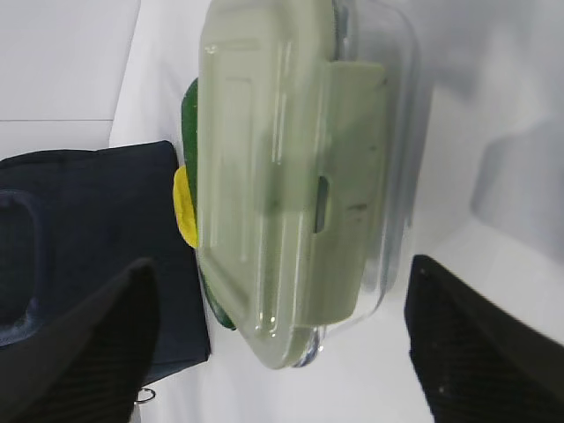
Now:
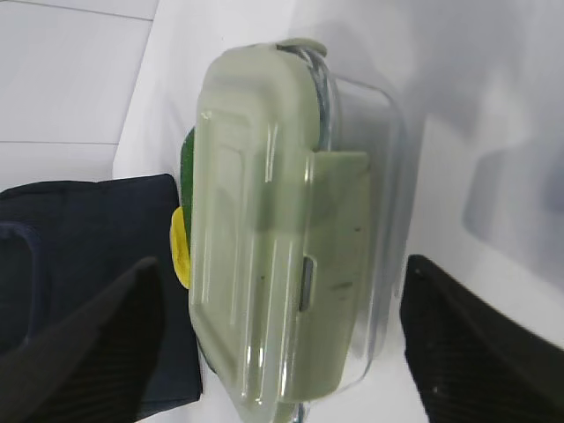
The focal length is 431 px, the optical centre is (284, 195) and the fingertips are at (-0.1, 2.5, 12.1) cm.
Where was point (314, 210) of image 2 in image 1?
[329, 127]
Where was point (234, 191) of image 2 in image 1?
[243, 124]
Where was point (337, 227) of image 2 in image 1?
[353, 147]
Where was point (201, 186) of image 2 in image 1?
[206, 126]
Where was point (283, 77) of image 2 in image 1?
out of view
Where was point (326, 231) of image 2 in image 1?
[341, 149]
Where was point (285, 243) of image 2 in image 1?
[299, 164]
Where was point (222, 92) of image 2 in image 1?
[227, 21]
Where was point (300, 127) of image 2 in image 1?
[315, 34]
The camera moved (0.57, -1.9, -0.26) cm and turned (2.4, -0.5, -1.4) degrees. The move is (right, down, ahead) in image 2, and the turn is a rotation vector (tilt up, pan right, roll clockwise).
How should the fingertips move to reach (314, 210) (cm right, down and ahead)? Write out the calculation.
Match in image 1: (329, 127)
Lens distortion: small
With the camera's turn undone = (329, 127) rotated by (-2.4, 0.5, 1.4) degrees = (334, 146)
Shift in y = 146 − 210 = -64 px
Pixels from centre = 146 − 195 = -49 px
Depth = (focal length × move down − pixels from centre × move ahead) / shift = (431 × (-1.9) − (-49) × (-0.26)) / (-64) = (-818.9 − 12.74) / (-64) = -831.64 / (-64) = 13.0 cm
Right of the camera = (x − centre x) × depth / focal length = (314 − 284) × 13.0 / 431 = 0.9 cm
Down from the camera = (y − centre y) × depth / focal length = (210 − 195) × 13.0 / 431 = 0.5 cm
Offset = (right, down, depth) − fingertips = (0.9, 0.5, 13.0) − (-0.1, 2.5, 12.1) = (1.0, -2.0, 0.9) cm
Between the fingers? no
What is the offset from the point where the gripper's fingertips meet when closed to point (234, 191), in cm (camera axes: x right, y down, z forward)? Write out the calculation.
Match in image 1: (243, 124)
Lens distortion: small
With the camera's turn undone = (243, 124) rotated by (-2.4, 0.5, 1.4) degrees = (249, 142)
Shift in y = 142 − 191 = -49 px
Pixels from centre = 142 − 195 = -53 px
Depth = (focal length × move down − pixels from centre × move ahead) / shift = (431 × (-1.9) − (-53) × (-0.26)) / (-49) = (-818.9 − 13.78) / (-49) = -832.68 / (-49) = 17.0 cm
Right of the camera = (x − centre x) × depth / focal length = (234 − 284) × 17.0 / 431 = -2.0 cm
Down from the camera = (y − centre y) × depth / focal length = (191 − 195) × 17.0 / 431 = -0.2 cm
Offset = (right, down, depth) − fingertips = (-2.0, -0.2, 17.0) − (-0.1, 2.5, 12.1) = (-1.9, -2.7, 4.9) cm
Between the fingers? no
